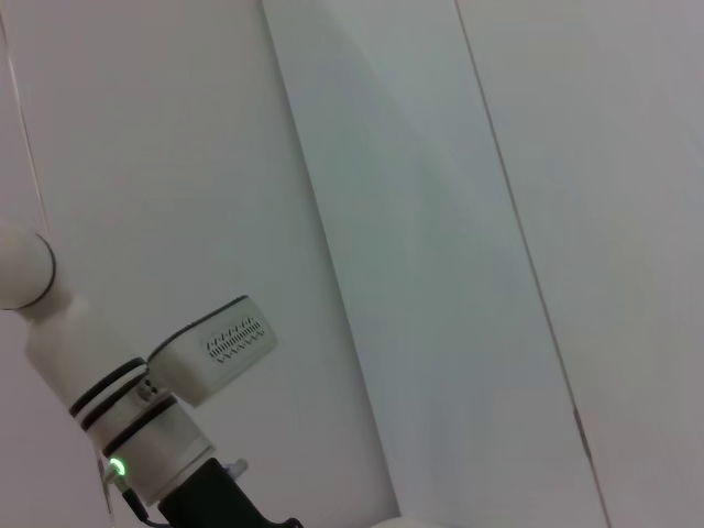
If you stretched a string from the point at (516,341) straight to the point at (595,428), how long would it be, in centimetres? Roughly is fine.
Approx. 12cm.

If I'm looking through this camera, how far away is the point at (363,375), in centimetres? Roughly is fine.
Approx. 103cm.

Next, the distance between the point at (413,235) and the point at (175,114). Use centimetres. Roughly is fine.
Approx. 37cm.

